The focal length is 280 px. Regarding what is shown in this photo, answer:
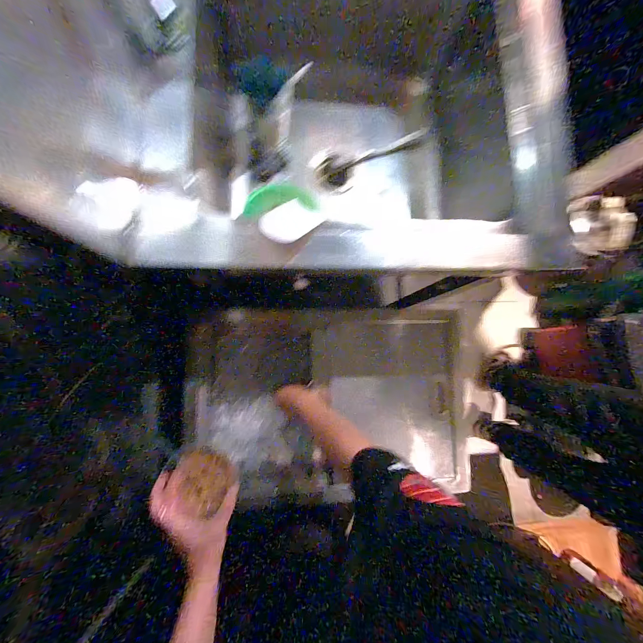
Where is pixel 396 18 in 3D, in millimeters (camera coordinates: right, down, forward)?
(150, -607, 568)

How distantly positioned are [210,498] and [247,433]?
8.38 inches

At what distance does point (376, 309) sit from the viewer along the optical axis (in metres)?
0.723

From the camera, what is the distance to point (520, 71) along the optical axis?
467 millimetres

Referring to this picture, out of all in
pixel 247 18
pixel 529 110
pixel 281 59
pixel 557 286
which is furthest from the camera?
pixel 557 286

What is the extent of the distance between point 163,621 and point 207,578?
0.059 m

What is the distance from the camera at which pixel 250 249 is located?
0.638 m

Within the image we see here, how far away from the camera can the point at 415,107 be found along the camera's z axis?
2.109ft

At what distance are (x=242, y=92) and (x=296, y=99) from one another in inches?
4.63

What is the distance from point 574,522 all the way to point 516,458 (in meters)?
0.309

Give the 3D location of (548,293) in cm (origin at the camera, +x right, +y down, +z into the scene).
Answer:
(99.4, -12.3, 124.1)

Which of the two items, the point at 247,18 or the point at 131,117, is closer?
the point at 131,117

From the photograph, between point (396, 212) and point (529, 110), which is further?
point (396, 212)

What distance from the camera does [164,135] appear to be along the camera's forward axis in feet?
1.378

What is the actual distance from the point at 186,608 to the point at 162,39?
2.529ft

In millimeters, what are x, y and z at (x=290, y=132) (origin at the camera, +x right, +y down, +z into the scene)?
(-72, -440, 658)

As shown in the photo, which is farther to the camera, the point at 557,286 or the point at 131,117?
the point at 557,286

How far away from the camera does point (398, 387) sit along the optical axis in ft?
2.269

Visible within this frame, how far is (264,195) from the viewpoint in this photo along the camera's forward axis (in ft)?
2.032

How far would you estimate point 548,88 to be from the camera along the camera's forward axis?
46.1 centimetres

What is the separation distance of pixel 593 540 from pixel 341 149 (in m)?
1.726

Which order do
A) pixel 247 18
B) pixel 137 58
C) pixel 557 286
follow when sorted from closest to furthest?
pixel 137 58, pixel 247 18, pixel 557 286

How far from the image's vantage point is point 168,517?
41.0cm
